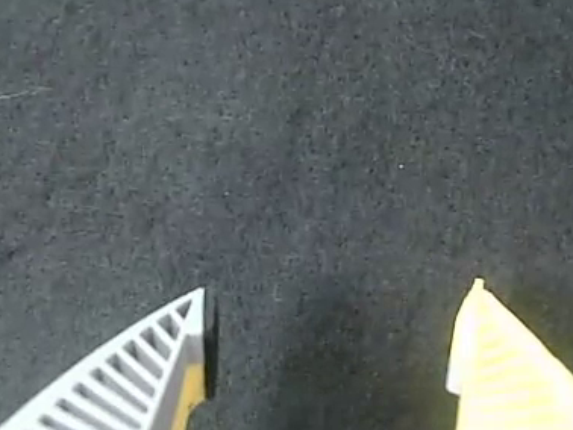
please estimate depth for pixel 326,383 0.147 m
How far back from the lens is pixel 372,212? 0.154 m
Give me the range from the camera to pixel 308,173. 0.157 m
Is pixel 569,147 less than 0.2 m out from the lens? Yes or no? Yes
